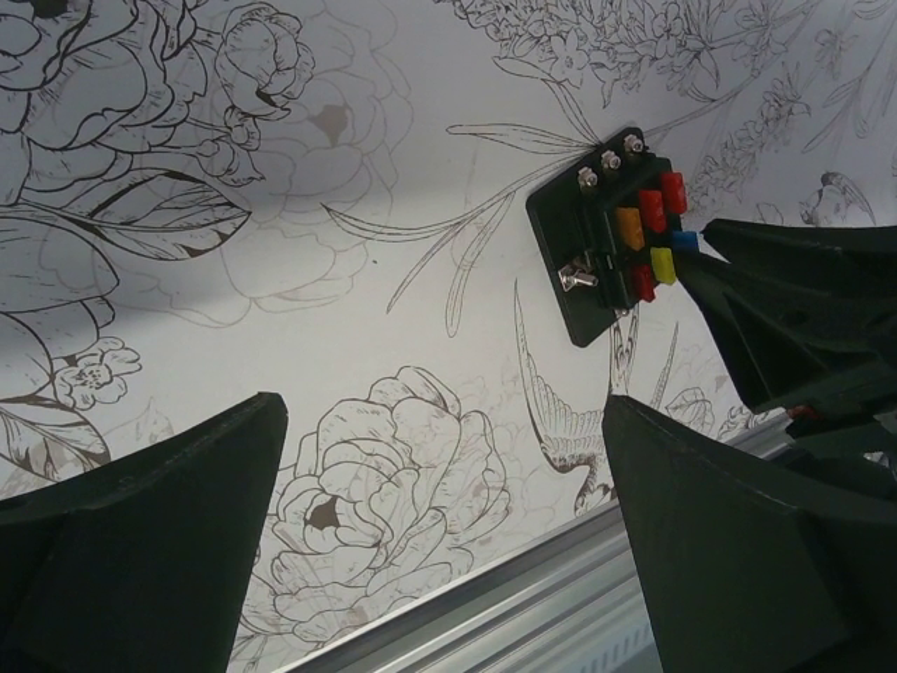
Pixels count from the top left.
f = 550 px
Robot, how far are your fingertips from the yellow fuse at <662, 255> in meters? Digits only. 0.150
